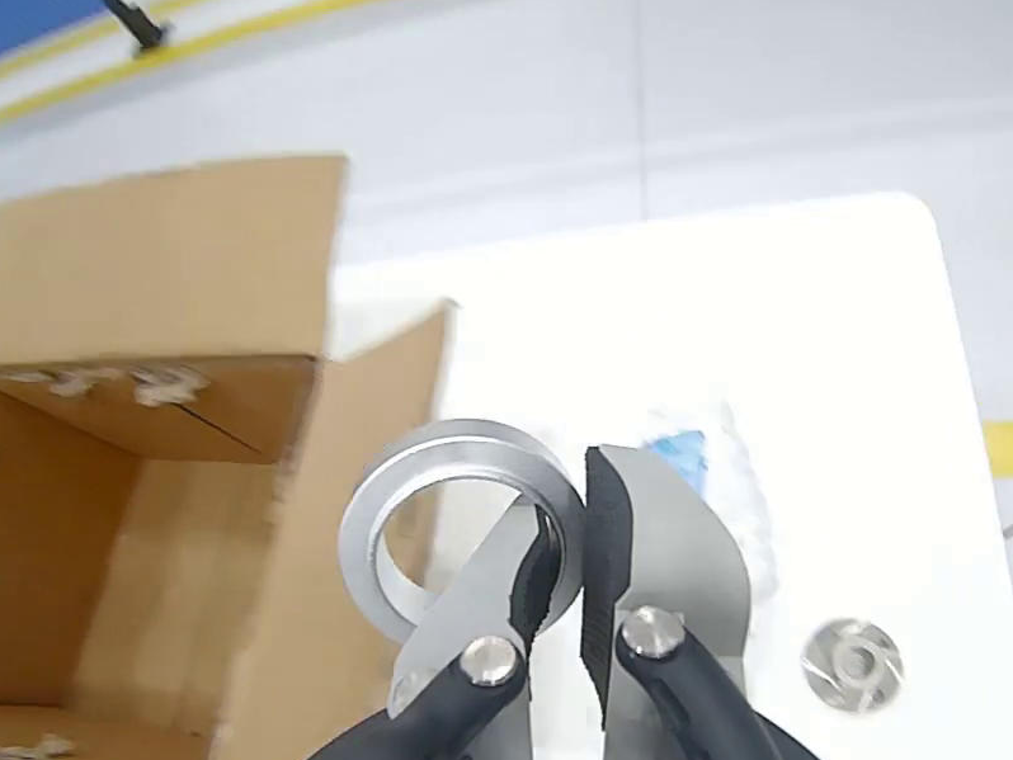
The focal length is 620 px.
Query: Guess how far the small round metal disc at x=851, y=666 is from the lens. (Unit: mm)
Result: Around 373 millimeters.
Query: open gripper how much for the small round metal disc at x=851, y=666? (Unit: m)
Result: 0.057 meters, roughly.
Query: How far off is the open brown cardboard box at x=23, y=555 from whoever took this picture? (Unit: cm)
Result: Around 45.1 centimeters.
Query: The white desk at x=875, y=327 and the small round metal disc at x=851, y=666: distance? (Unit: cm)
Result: They're about 23.6 centimeters apart.
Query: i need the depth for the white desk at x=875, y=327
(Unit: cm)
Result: Somewhere near 43.9 centimeters.
